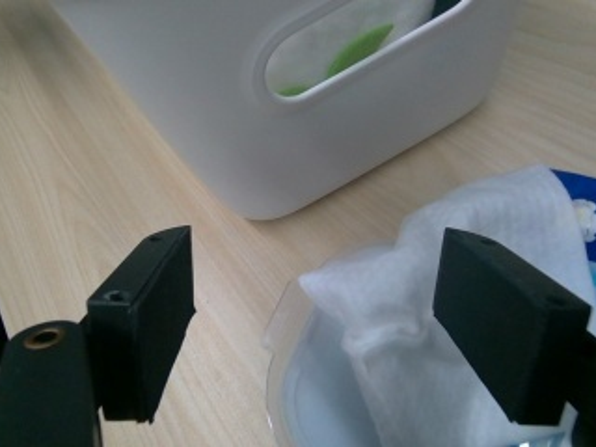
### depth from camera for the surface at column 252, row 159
About 0.170 m from the camera.

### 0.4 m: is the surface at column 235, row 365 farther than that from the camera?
no

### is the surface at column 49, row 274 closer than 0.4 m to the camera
yes

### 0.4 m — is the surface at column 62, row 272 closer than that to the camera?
yes

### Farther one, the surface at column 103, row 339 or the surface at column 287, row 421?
That's the surface at column 287, row 421.

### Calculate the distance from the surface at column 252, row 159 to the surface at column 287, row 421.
About 0.106 m.

